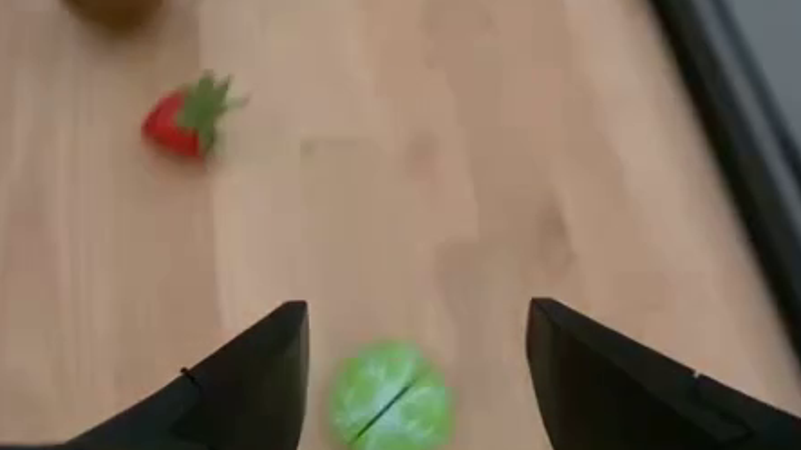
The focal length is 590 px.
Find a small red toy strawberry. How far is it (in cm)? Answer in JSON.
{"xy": [179, 127], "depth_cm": 27.2}
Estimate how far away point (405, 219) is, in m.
0.308
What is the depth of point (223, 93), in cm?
28.9
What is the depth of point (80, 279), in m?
0.267
